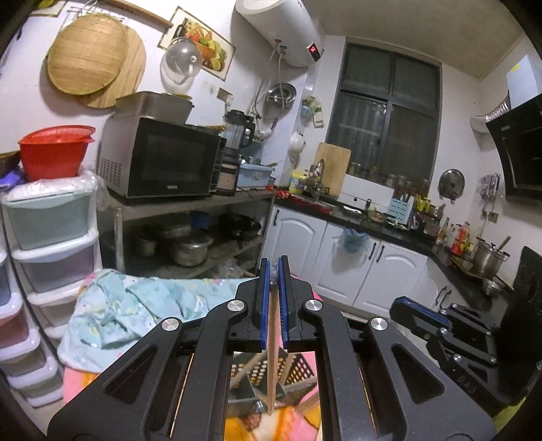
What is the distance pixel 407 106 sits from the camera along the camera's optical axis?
159.9 cm

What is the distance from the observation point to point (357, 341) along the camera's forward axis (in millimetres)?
63

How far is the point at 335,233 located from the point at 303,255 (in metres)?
0.310

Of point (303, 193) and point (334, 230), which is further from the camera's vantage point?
point (303, 193)

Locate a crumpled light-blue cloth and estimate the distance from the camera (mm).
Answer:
[136, 305], 411 mm

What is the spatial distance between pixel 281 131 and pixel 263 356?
176.8 centimetres

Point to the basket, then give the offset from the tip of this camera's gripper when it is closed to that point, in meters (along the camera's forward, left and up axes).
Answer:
(298, 368), offset (0.183, -0.052, -0.250)

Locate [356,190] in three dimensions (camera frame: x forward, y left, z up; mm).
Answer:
(1844, -809, 238)

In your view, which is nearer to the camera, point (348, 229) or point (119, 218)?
point (119, 218)

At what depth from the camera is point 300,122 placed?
5.967 ft

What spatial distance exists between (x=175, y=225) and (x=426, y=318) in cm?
100.5

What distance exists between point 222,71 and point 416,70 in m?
2.090

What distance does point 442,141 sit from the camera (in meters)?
1.414

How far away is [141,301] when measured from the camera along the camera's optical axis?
42.6 cm

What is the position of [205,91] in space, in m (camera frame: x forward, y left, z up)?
(1.078, 0.402, 0.764)

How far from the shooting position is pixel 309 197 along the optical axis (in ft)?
6.305

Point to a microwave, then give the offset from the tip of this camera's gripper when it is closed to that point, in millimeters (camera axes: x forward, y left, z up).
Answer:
[163, 159], offset (487, 361, 223)

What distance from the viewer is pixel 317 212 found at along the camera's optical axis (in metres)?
1.463

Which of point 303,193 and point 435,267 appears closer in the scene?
point 435,267

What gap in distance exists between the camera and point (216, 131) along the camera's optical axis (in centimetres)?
86.1
